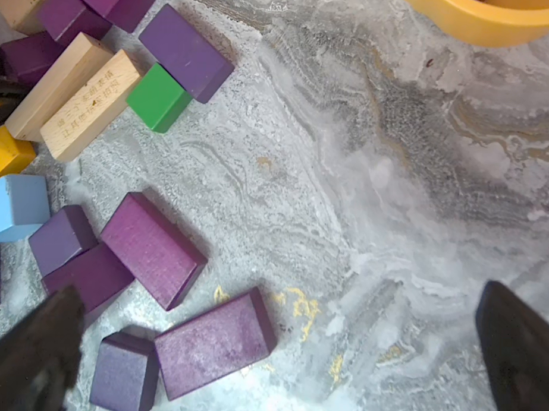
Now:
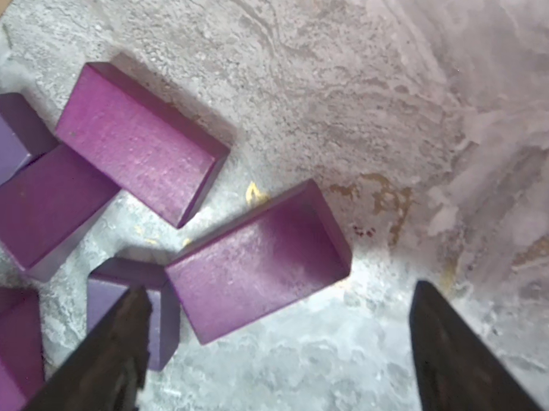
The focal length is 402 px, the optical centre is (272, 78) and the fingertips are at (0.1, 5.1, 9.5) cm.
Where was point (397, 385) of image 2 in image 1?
out of view
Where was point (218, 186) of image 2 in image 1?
[197, 285]
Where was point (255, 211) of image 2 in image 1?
[218, 306]
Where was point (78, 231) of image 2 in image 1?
[99, 308]
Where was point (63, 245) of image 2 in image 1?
[87, 317]
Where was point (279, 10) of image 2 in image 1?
[248, 173]
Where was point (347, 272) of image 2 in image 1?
[271, 354]
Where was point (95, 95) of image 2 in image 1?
[130, 213]
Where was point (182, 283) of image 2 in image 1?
[162, 351]
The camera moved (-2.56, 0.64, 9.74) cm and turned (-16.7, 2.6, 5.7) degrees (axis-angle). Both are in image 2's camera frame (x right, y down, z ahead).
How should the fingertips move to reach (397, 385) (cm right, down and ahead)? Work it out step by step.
Same point in image 1: out of view, so can't triangulate
Depth by eye ≈ 13.8 cm
Right of the camera ≈ 4.3 cm
Down from the camera ≈ 9.9 cm
From the fingertips = (right, down, depth) − fingertips = (4.3, 9.9, 13.8) − (0.1, 5.1, 9.5) = (4.2, 4.8, 4.3) cm
Would the fingertips close on that exact spot? no
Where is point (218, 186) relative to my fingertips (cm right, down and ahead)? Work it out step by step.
Same point in image 1: (197, 285)
Lens distortion: small, but non-square pixels can throw off triangulation
Depth by eye ≈ 15.0 cm
Right of the camera ≈ -2.0 cm
Down from the camera ≈ 3.8 cm
From the fingertips = (right, down, depth) − fingertips = (-2.0, 3.8, 15.0) − (0.1, 5.1, 9.5) = (-2.1, -1.3, 5.5) cm
Would the fingertips close on that exact spot? no
